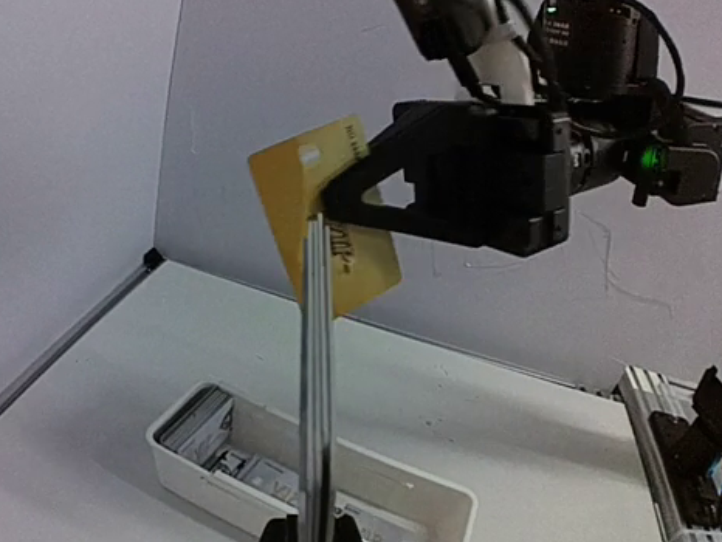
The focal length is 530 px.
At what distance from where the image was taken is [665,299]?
67.9 centimetres

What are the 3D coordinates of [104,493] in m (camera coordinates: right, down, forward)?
(-0.215, 0.192, 0.387)

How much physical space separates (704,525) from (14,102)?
84.8cm

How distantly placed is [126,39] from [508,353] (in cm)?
65.6

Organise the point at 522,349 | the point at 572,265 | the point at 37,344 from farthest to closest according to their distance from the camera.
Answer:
the point at 522,349 > the point at 572,265 > the point at 37,344

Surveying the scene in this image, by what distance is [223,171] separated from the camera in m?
0.698

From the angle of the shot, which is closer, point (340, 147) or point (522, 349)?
point (340, 147)

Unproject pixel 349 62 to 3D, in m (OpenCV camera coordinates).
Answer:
(-0.011, -0.255, 0.613)

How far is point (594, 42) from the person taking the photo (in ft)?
0.822

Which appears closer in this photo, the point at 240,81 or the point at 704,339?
the point at 240,81

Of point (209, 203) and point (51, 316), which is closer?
point (51, 316)

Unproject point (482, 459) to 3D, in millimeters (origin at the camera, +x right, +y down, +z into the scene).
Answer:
(136, 205, 546)

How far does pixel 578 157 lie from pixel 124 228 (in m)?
0.581

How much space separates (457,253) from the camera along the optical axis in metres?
0.696

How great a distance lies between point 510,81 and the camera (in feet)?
0.744

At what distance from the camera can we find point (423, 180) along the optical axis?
24.6 centimetres

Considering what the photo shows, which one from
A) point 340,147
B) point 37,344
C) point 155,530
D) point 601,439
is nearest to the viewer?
point 340,147

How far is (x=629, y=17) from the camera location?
0.779 feet

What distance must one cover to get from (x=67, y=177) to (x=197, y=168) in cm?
22.9

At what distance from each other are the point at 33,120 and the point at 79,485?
0.336m

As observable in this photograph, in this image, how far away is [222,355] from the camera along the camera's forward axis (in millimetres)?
591

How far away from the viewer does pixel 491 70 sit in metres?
0.226

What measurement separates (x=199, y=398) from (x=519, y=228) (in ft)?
1.071
